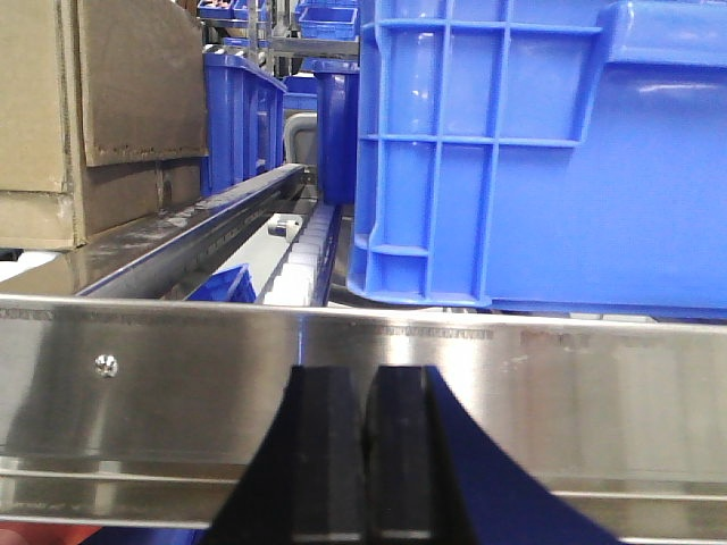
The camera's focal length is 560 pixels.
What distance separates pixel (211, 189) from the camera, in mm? 665
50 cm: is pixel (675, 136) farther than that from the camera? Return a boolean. False
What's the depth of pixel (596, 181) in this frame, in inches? 10.9
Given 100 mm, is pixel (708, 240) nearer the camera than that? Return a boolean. False
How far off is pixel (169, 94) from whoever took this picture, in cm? 51.2
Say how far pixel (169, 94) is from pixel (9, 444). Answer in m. 0.374
